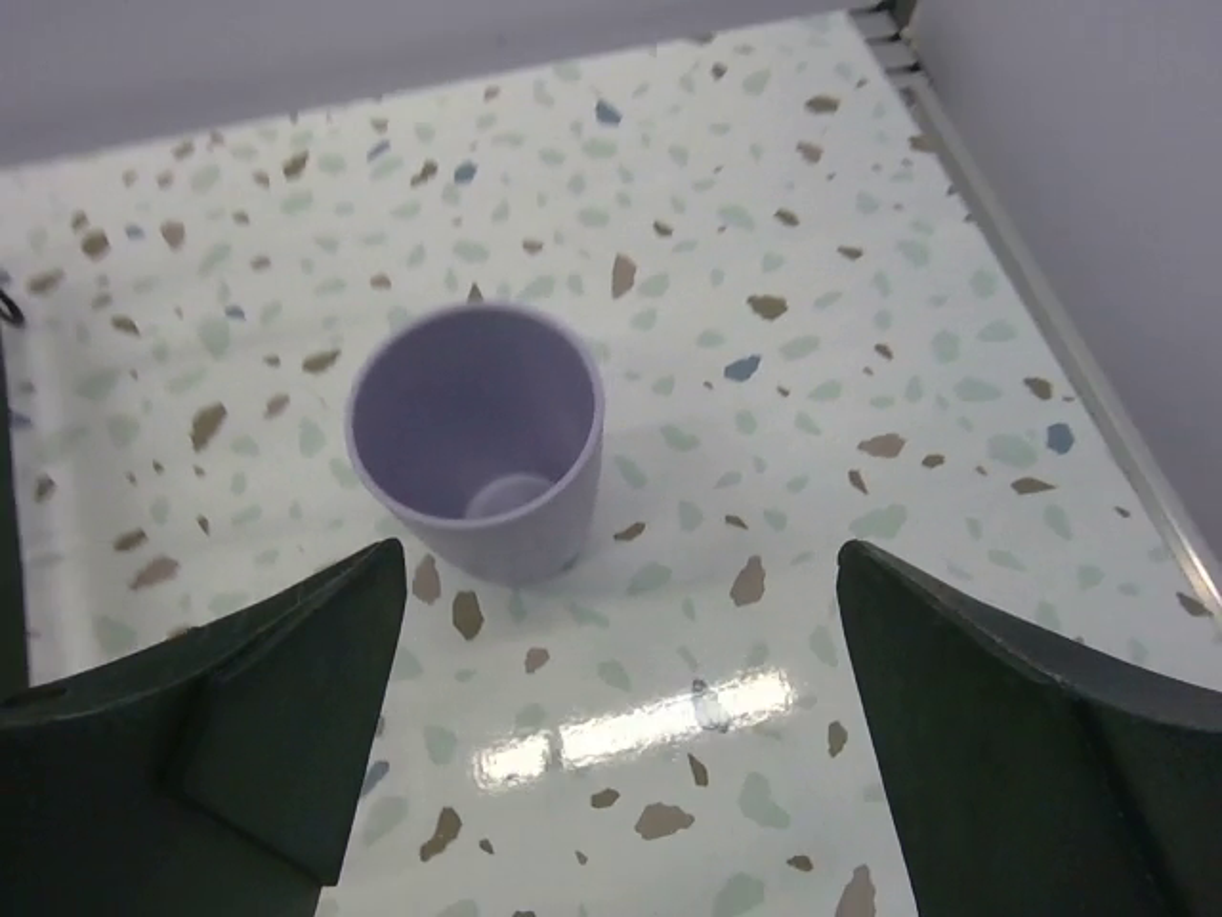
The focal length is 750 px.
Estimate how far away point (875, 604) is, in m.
0.13
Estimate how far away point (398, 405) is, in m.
0.25
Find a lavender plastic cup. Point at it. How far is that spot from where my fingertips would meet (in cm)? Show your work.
Where the fingertips would meet: at (618, 560), depth: about 14.9 cm
Lavender plastic cup: at (478, 405), depth: about 28.2 cm
Ahead = object depth - fingertip depth = 28.2 - 14.9 = 13.3 cm
Right of the fingertips: about -5.4 cm
Down from the fingertips: about -4.2 cm
Distance = sqrt(ahead^2 + right^2 + down^2) = sqrt(13.3^2 + (-5.4)^2 + (-4.2)^2) = 15.0 cm
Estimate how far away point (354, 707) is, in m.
0.12
